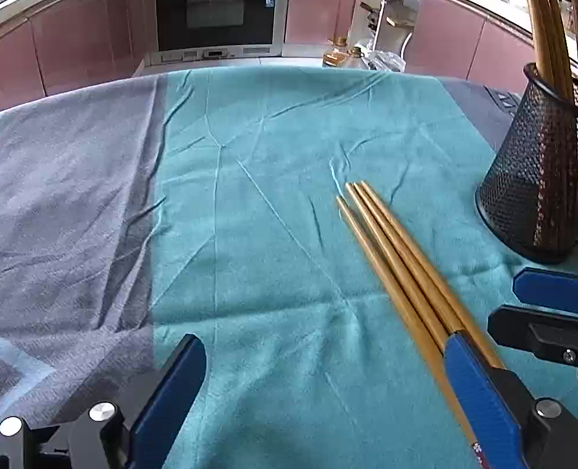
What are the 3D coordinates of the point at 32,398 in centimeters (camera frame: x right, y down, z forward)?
(-10.8, 6.5, 10.8)

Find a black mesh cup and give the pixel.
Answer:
[554, 180]

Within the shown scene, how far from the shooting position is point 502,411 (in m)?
0.065

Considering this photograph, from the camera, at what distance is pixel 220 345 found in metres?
0.136

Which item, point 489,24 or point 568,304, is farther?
point 489,24

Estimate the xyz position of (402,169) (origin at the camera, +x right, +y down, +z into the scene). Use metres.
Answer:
(0.073, -0.042, 0.220)

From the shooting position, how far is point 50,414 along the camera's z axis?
10.5cm

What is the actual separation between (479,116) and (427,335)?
0.757 ft

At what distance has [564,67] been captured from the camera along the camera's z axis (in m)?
0.148

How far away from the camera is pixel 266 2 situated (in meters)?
1.854

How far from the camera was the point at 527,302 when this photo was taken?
14.0 cm

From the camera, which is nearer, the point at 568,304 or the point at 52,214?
the point at 568,304

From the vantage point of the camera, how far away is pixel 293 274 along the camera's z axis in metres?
0.161

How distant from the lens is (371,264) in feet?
0.549

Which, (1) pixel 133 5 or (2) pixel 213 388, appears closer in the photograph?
(2) pixel 213 388

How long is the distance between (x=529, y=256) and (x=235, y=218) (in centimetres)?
16.8

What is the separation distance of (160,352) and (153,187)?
10.1cm

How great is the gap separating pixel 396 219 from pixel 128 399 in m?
0.159

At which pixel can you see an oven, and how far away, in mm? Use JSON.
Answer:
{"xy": [216, 5], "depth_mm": 1823}
